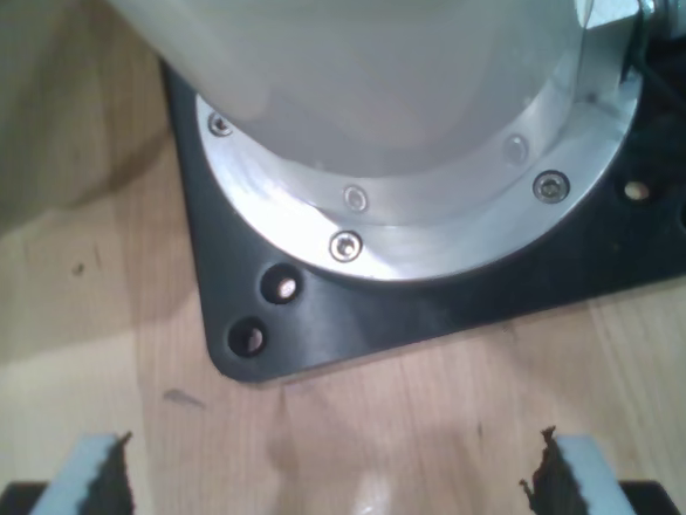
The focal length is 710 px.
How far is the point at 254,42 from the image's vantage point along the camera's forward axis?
103mm

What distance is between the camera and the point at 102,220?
227 millimetres

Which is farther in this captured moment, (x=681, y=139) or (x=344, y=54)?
(x=681, y=139)

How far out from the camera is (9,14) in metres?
0.257

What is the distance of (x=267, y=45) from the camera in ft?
0.338

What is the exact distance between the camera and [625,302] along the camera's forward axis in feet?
0.600

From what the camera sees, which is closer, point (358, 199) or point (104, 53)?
point (358, 199)

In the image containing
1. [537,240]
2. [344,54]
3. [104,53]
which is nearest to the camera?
[344,54]

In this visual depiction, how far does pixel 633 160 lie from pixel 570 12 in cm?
6.5

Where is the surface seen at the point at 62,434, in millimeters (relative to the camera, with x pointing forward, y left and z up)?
(212, 82, -52)

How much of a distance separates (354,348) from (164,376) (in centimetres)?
5.8

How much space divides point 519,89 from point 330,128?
41 mm

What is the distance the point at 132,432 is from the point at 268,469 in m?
0.042

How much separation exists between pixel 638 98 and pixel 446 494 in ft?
0.363

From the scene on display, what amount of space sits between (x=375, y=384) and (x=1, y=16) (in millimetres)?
189

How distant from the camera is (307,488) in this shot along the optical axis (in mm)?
190

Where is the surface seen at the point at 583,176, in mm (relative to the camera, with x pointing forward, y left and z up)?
(177, -60, 20)

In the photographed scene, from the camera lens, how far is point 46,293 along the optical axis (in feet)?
0.738

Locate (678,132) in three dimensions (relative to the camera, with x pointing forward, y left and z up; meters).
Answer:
(0.185, -0.087, 0.032)

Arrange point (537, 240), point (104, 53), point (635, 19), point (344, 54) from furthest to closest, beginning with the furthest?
point (104, 53)
point (537, 240)
point (635, 19)
point (344, 54)

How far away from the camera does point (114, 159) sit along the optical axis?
0.231 meters

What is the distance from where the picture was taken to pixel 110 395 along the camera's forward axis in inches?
8.30
